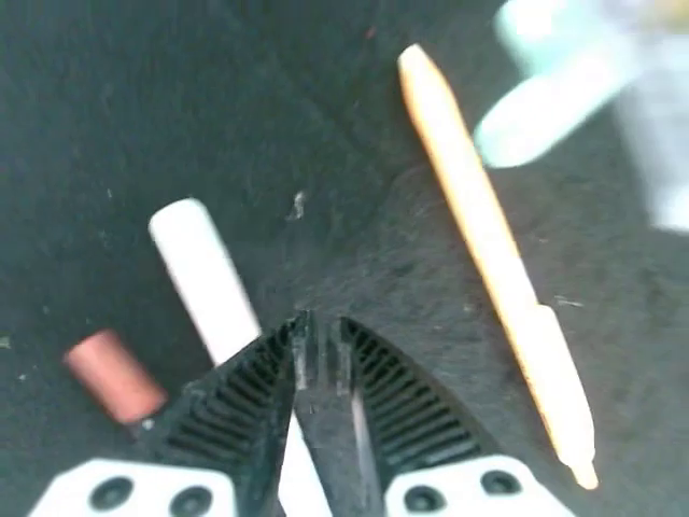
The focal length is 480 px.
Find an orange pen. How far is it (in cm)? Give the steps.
Position in the image: (496, 248)
Edges: (409, 47), (598, 482)
Span in the image = sqrt((598 - 409)**2 + (482 - 47)**2) = 474 px
Physical span ~ 16.2 cm
Distance from the camera = focal length * physical span / span in the image = 480 * 16.2 / 474 = 16.4 cm
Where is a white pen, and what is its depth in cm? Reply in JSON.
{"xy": [205, 281], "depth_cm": 15.2}
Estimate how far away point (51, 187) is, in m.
0.145
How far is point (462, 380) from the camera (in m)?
0.164
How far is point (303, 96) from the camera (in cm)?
15.0
